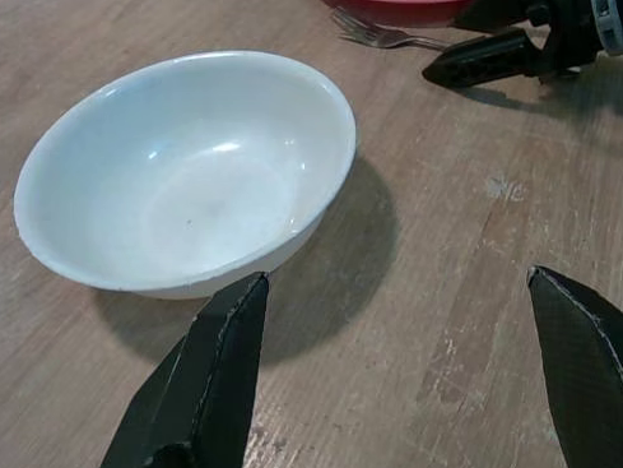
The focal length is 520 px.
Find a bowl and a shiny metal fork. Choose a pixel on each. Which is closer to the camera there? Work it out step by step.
Bowl: pixel (182, 181), depth ≈ 27.9 cm
Shiny metal fork: pixel (361, 31), depth ≈ 37.7 cm
Comparison: 27.9 < 37.7
Closer to the camera: bowl
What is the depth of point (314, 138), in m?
0.27
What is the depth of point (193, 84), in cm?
29.3
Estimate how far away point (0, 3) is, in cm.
46.8
